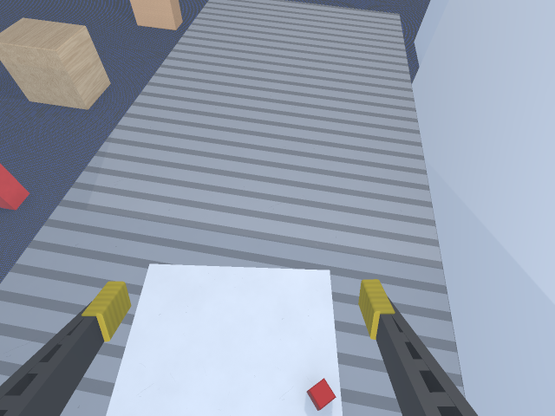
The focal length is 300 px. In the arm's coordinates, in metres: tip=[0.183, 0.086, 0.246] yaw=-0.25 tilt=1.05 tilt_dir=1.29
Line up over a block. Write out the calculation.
Block: at (321, 394)
Going straight down, the gripper lands at: (255, 387)
Error right in the image ≈ 0.081 m
Error up in the image ≈ -0.010 m
Image right, in the arm's axes = (cos(yaw), sin(yaw)) = (cos(-0.25), sin(-0.25)) = (0.969, -0.247)
Image up, in the arm's axes = (-sin(yaw), cos(yaw)) = (0.247, 0.969)
Move = error right · image right + error up · image up = 0.081 · (0.969, -0.247) + (-0.010) · (0.247, 0.969) = (0.076, -0.030) m
Target = tip + move = (0.183, 0.086) + (0.076, -0.030) = (0.259, 0.056) m
Distance to move = √(0.076² + (-0.030)²) = 0.082 m
Already lined up (within 0.02 m)? 0.082 ≥ 0.02, so no
